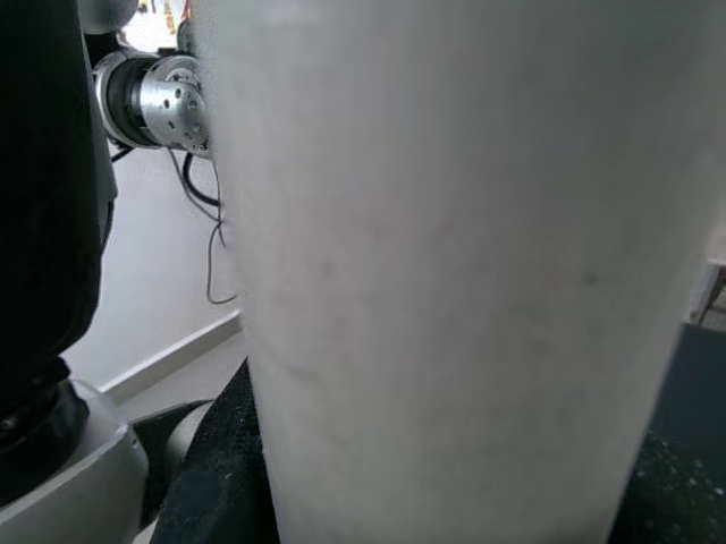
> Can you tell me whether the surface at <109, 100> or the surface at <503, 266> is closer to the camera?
The surface at <503, 266>
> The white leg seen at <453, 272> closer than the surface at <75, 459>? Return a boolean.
True
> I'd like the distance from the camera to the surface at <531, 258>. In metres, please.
0.060 meters
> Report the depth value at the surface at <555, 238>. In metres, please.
0.062 meters
